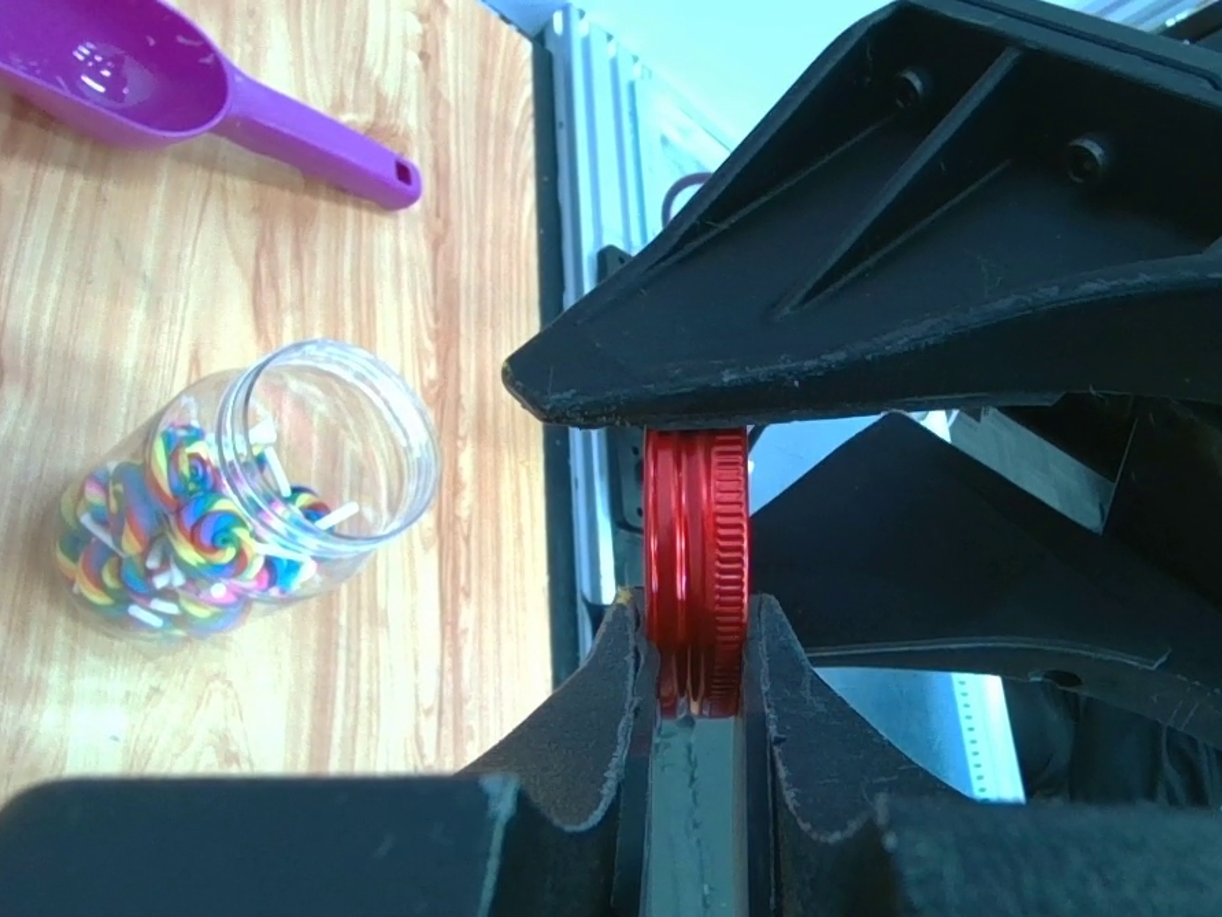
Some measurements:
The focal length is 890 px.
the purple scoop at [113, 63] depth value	13.5 in.
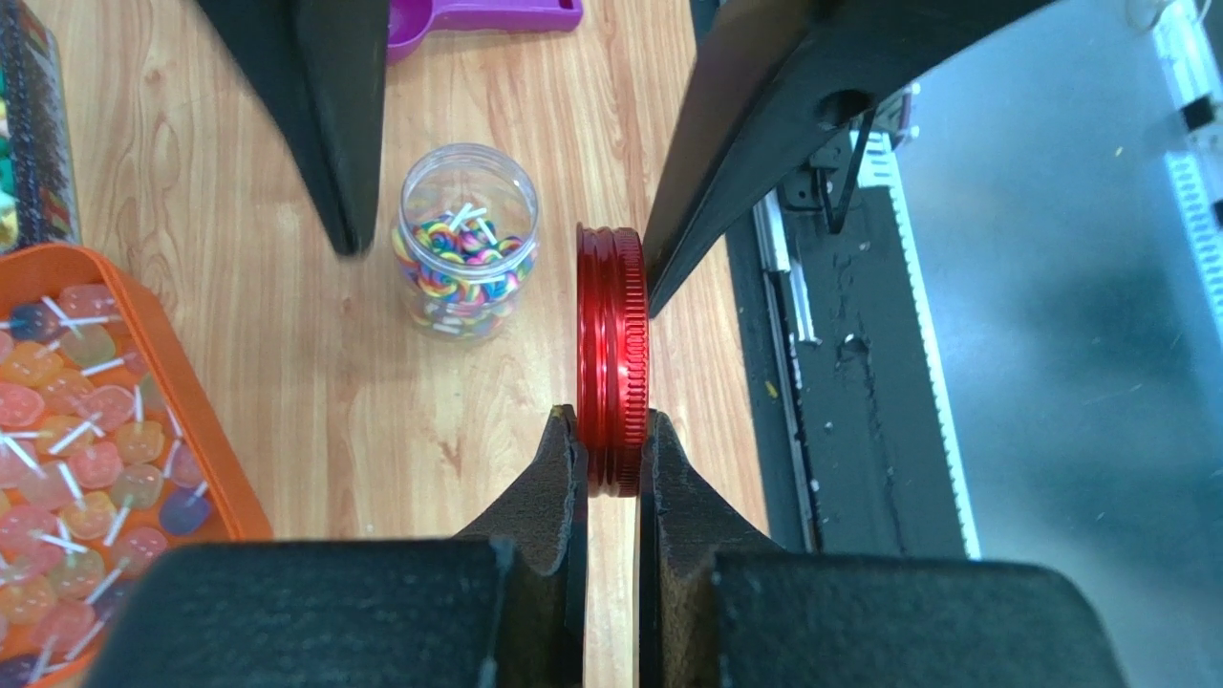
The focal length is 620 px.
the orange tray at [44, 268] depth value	11.9 in.
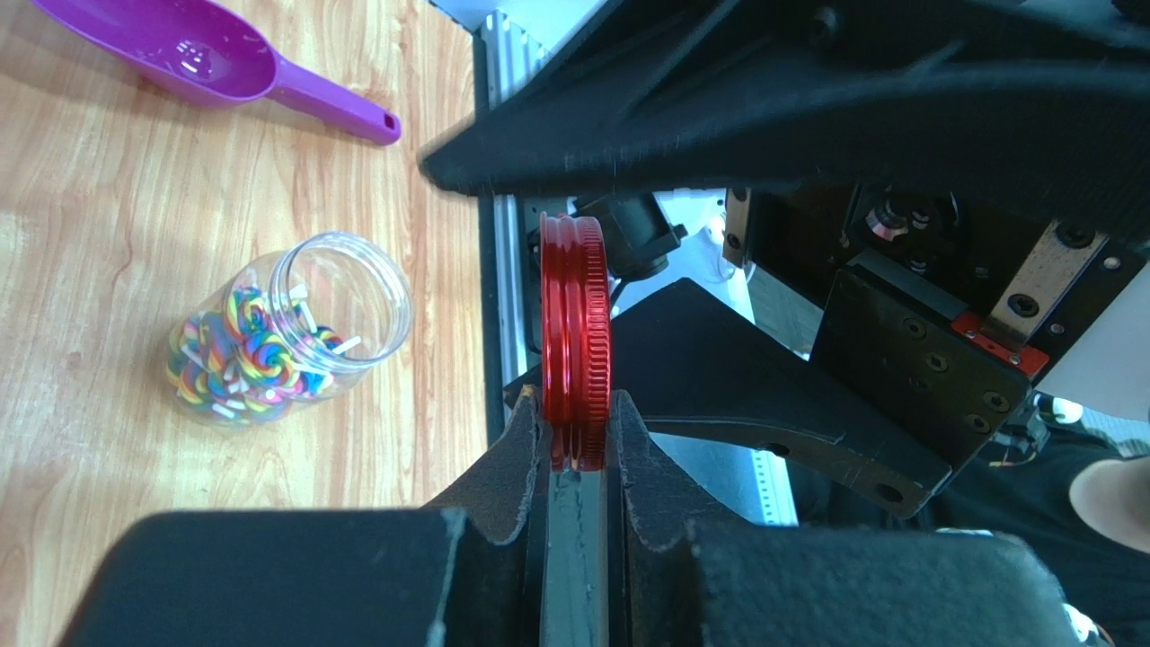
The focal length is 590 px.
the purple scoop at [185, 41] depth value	13.4 in.
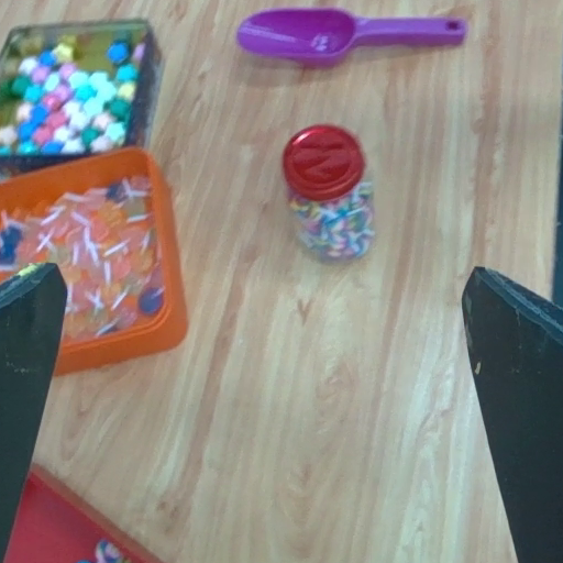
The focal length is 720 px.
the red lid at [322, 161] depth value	21.4 in.
